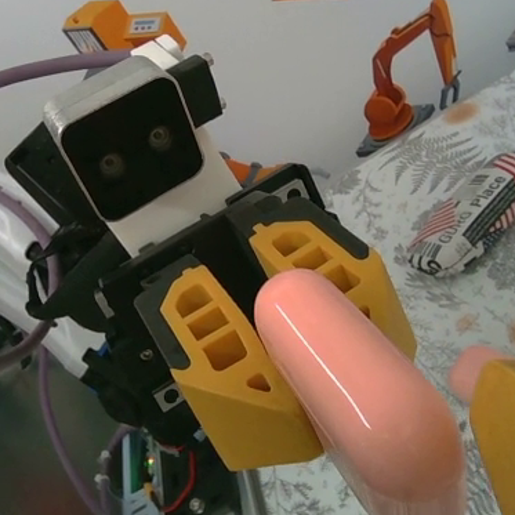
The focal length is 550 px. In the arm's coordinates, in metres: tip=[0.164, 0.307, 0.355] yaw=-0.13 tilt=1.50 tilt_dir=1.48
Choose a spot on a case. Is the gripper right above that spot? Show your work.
Case: at (359, 394)
Spot straight below the gripper: below the image
Error right in the image ≈ 0.023 m
Error up in the image ≈ 0.005 m
Image right, in the arm's axes = (cos(yaw), sin(yaw)) = (cos(-0.13), sin(-0.13)) = (0.992, -0.130)
Image up, in the arm's axes = (-sin(yaw), cos(yaw)) = (0.130, 0.992)
Move = error right * image right + error up * image up = 0.023 * (0.992, -0.130) + 0.005 * (0.130, 0.992) = (0.023, 0.002) m
New position = tip + move = (0.164, 0.307) + (0.023, 0.002) = (0.187, 0.309) m
Length of the move = sqrt(0.023^2 + 0.002^2) = 0.023 m
Lined up (within 0.02 m)? 0.023 >= 0.02, so no
